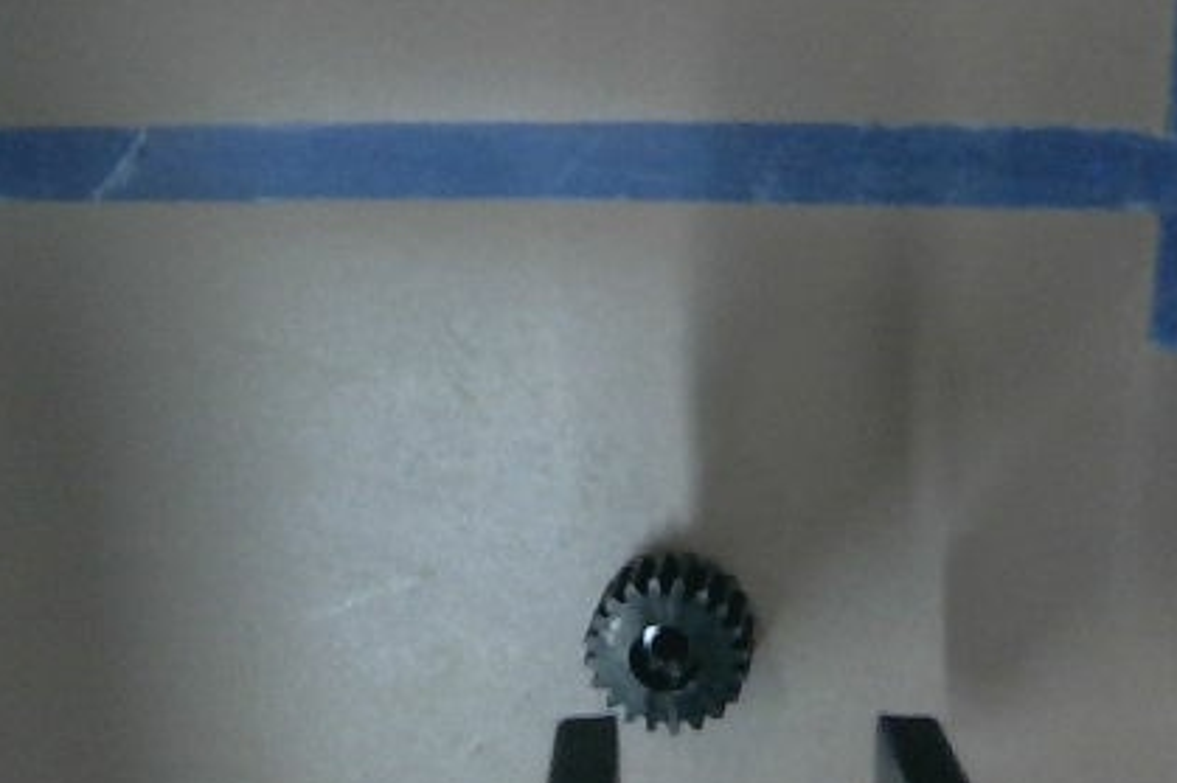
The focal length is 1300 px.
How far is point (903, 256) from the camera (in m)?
0.163
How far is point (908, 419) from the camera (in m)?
0.167
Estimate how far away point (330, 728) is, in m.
0.189
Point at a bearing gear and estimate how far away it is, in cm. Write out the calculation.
Position in the image: (672, 635)
Opposite edges: (643, 716), (702, 558)
Size in the image = sqrt((702 - 643)**2 + (716 - 558)**2) = 169 px
Physical size ~ 2.2 cm
Distance = focal length * physical size / size in the image = 1300 * 2.2 / 169 = 16.9 cm
